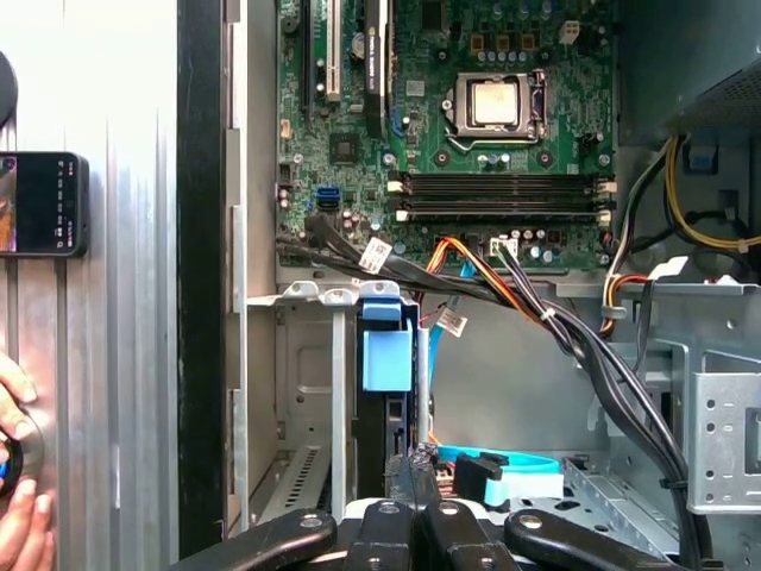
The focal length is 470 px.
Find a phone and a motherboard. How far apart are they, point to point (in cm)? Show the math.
Phone: at (43, 184), depth ≈ 34.9 cm
Motherboard: at (440, 118), depth ≈ 34.1 cm
Gap across the image ≈ 30.0 cm
Depth gap = 34.9 - 34.1 = 0.8 cm
Distance = sqrt(gap across the image^2 + depth gap^2) = sqrt(30.0^2 + 0.8^2) = 30.0 cm
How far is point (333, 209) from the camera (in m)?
0.337
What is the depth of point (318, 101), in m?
0.341
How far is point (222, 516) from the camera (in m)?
0.188
